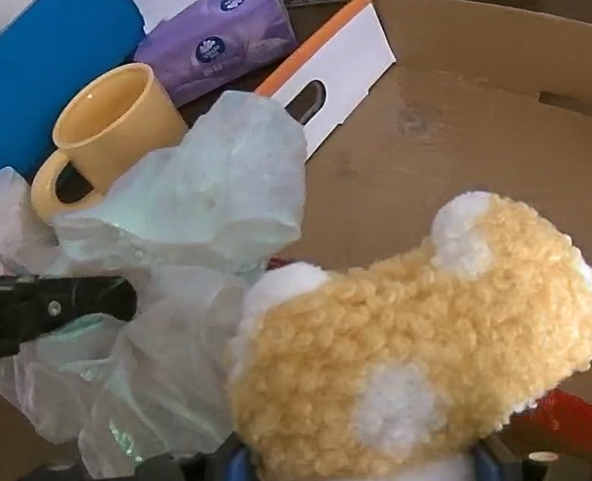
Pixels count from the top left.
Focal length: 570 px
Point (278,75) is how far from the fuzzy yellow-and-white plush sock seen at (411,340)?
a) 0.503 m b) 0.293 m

b

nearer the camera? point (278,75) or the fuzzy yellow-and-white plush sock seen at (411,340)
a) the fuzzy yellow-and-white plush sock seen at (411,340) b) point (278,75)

a

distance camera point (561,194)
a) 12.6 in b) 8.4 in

a

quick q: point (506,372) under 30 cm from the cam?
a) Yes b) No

a

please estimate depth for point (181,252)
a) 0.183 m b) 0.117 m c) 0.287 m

a

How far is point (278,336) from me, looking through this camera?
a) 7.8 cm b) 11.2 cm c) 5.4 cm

b

